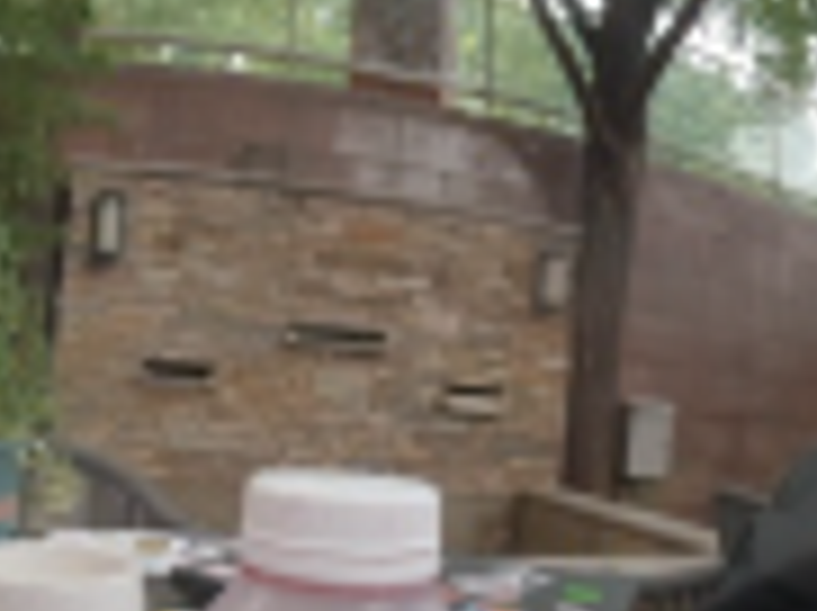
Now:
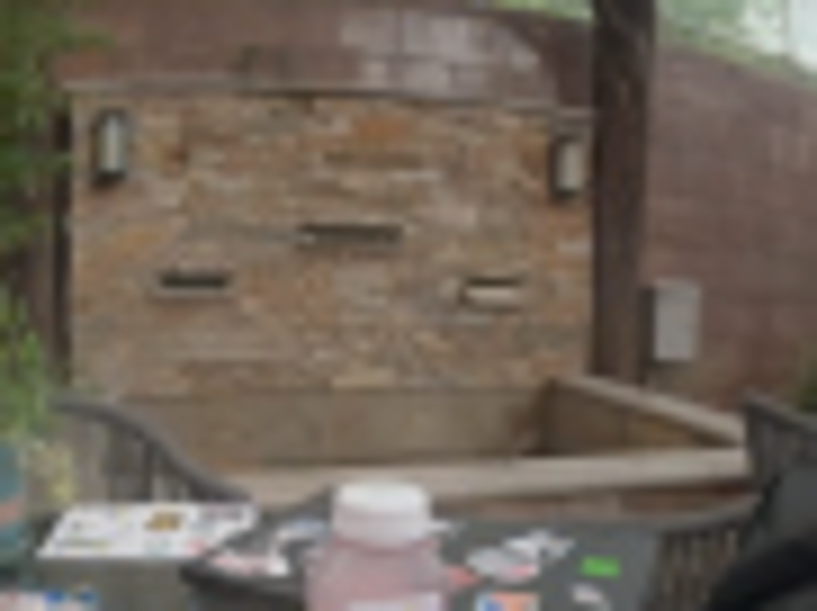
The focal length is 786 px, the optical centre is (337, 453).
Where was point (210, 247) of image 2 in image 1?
[196, 336]
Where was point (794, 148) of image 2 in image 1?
[774, 268]
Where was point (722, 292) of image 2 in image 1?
[697, 410]
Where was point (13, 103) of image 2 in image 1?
[18, 169]
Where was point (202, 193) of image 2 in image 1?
[192, 282]
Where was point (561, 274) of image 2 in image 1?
[539, 387]
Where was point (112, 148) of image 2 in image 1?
[108, 228]
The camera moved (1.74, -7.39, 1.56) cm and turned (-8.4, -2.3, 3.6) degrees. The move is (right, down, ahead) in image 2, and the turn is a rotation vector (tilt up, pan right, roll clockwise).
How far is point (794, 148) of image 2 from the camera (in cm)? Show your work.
Same point in image 1: (774, 268)
Lens distortion: too large to triangulate
Depth ≈ 398.3 cm
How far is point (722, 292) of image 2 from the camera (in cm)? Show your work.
Same point in image 1: (697, 410)
Lens distortion: too large to triangulate
Depth ≈ 405.7 cm
